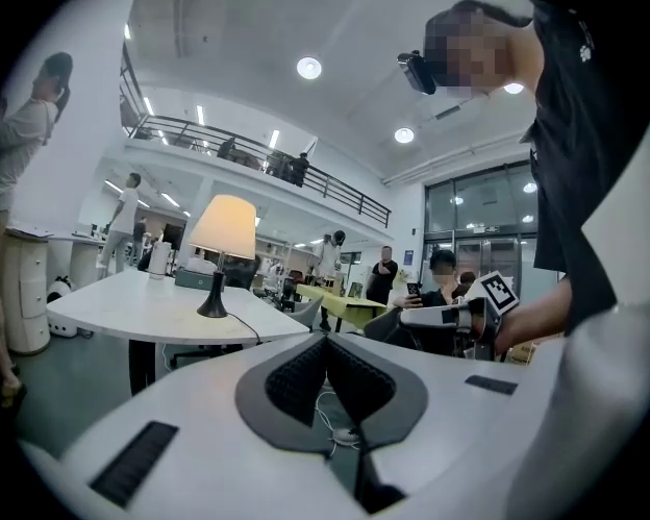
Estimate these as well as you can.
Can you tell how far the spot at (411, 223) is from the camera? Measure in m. About 4.42 m
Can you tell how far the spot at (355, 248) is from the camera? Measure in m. About 5.72 m
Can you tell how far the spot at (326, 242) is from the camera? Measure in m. About 2.45 m
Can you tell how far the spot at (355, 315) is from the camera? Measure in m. About 1.66 m
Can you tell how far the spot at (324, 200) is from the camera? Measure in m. About 3.76 m
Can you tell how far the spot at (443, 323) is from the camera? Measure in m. About 0.18 m
